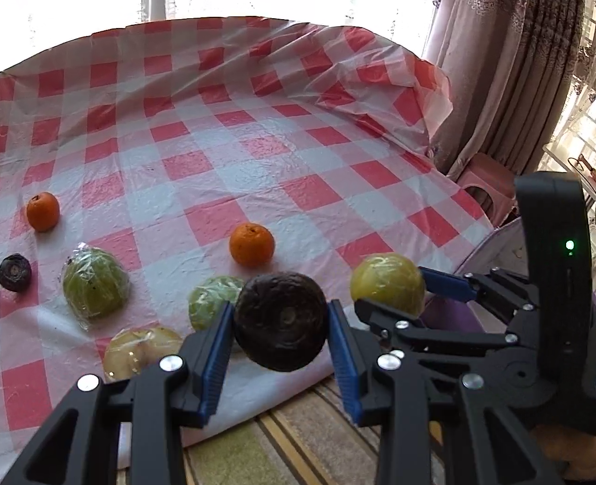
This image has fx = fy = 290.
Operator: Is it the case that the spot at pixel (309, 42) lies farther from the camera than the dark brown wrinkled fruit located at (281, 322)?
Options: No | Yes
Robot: Yes
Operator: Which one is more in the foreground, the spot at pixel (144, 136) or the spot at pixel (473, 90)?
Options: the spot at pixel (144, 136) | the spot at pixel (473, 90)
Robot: the spot at pixel (144, 136)
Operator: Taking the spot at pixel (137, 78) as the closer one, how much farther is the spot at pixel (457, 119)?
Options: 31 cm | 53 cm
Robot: 53 cm
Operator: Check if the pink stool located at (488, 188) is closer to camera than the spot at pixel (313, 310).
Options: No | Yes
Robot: No
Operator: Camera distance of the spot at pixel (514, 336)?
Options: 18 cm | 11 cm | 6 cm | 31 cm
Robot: 11 cm
